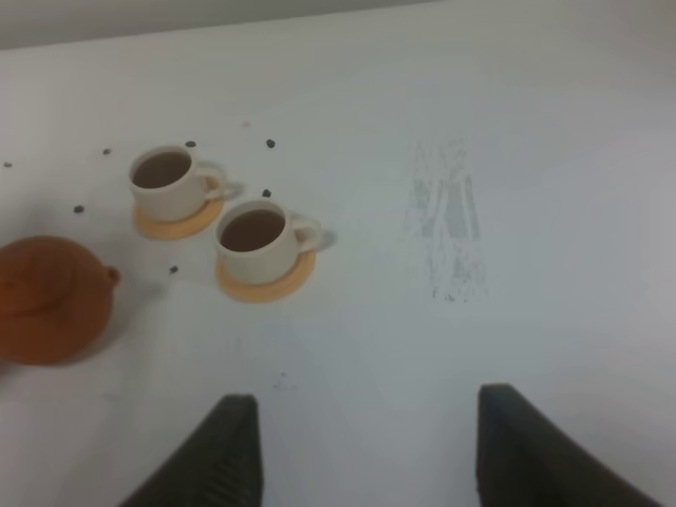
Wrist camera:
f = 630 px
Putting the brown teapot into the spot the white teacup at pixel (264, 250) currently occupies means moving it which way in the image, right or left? right
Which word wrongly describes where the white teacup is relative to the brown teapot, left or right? left
